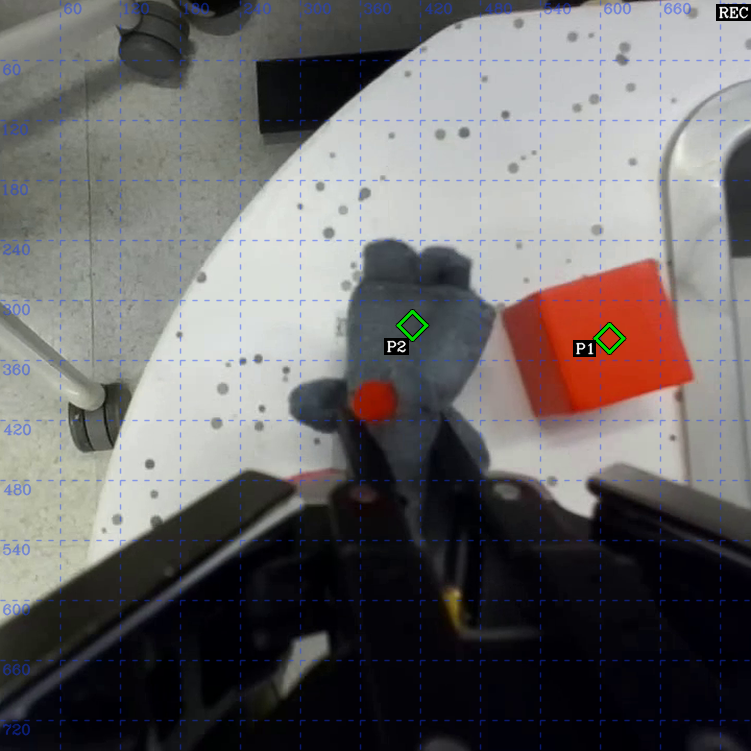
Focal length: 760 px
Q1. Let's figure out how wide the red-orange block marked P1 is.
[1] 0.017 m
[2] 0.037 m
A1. 2

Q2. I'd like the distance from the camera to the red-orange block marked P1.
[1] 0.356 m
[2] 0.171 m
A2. 2

